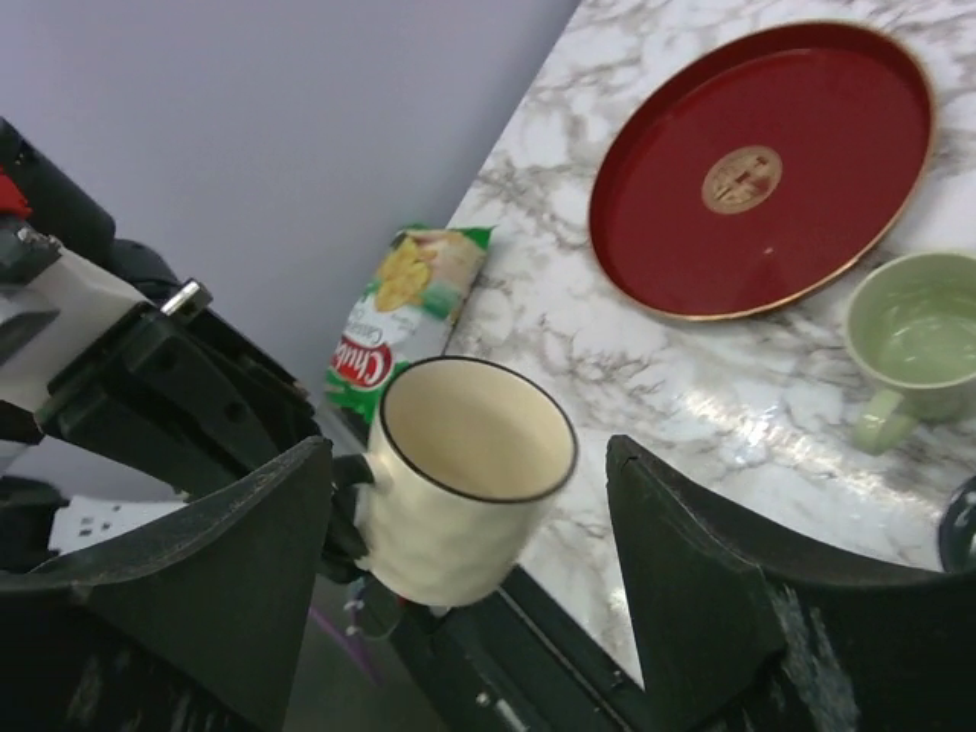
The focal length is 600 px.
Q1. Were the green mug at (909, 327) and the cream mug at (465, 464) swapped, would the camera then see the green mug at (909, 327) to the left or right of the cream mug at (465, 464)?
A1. left

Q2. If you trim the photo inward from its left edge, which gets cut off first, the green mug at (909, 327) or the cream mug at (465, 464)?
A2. the cream mug

